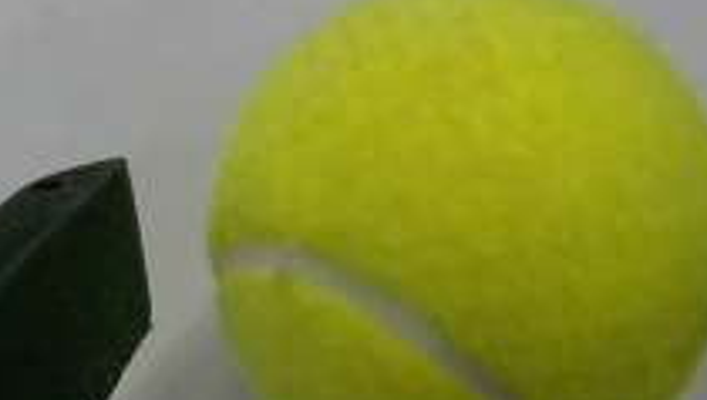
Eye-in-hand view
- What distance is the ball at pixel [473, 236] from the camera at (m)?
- ~0.068 m
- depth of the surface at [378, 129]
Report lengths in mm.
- ~72 mm
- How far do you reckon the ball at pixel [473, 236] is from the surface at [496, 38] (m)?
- ~0.021 m
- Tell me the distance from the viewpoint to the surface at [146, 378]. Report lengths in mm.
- ~122 mm
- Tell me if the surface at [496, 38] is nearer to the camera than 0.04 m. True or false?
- false
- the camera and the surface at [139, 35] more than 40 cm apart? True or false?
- false
